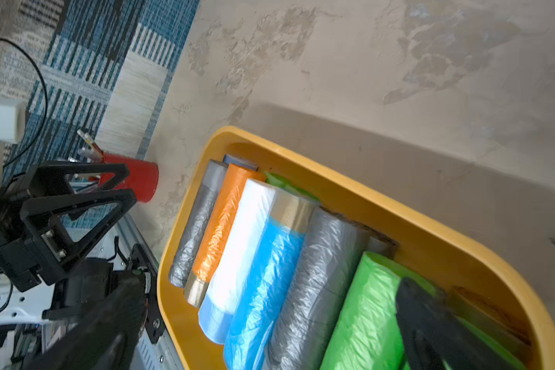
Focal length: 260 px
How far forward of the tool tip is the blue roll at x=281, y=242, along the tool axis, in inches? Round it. 4 inches
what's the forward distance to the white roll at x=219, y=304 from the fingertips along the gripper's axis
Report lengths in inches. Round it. 4 inches
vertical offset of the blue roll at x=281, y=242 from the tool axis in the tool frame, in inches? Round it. 3 inches down
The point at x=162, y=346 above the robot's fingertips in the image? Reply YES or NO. NO
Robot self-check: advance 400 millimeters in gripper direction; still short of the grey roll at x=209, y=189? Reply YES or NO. NO
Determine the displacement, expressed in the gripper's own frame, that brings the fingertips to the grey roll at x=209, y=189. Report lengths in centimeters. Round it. 7 centimeters left / 10 centimeters down / 20 centimeters forward
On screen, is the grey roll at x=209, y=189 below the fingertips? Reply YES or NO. NO
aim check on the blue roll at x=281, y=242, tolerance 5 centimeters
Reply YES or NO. NO
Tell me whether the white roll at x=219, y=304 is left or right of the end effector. Left
